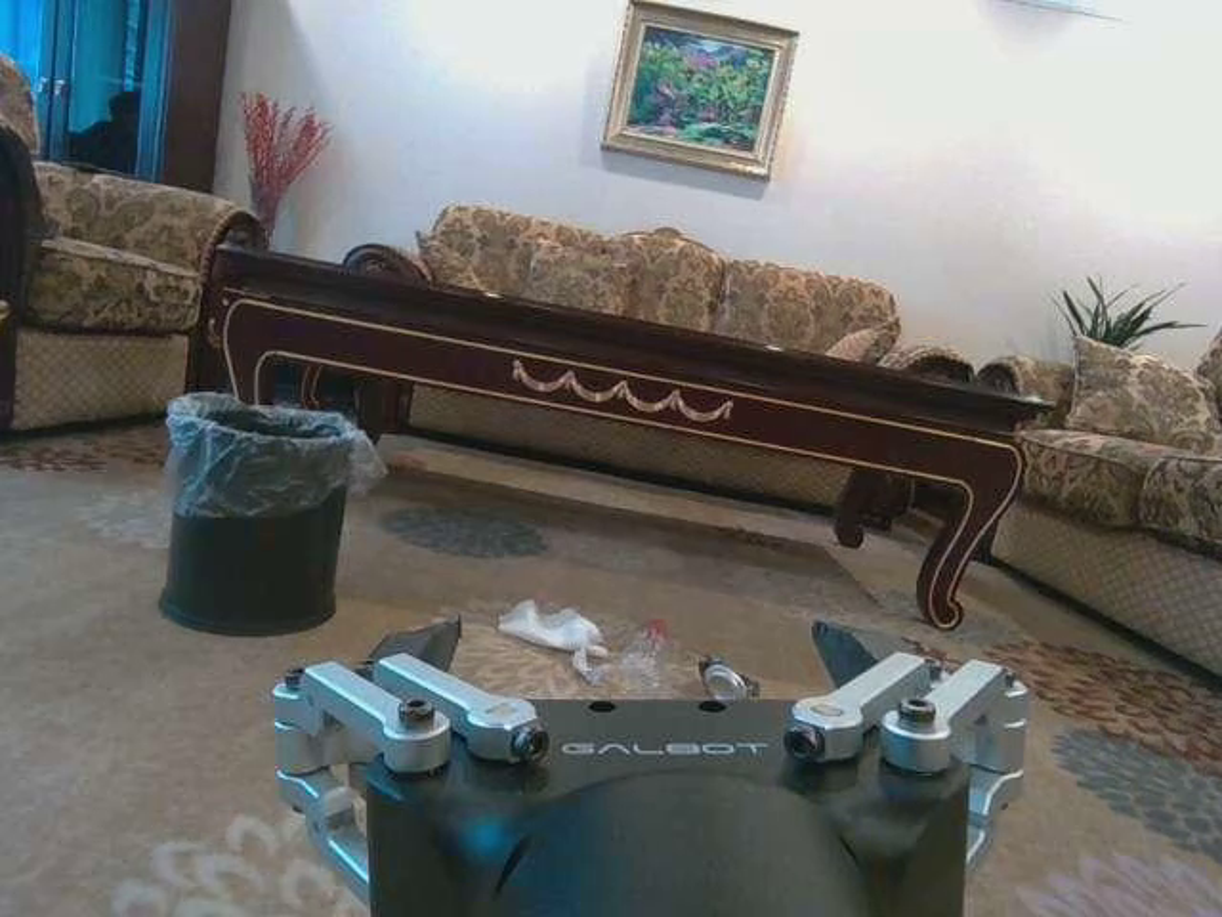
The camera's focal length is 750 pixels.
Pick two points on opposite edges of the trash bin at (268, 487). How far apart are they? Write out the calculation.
True span ≈ 32.6 cm
Edges: (245, 633), (282, 408)
Apparent span = √((282 - 245)² + (633 - 408)²) = 228 px
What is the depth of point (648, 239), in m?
3.314
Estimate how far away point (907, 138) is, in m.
3.418
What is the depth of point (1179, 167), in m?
3.386
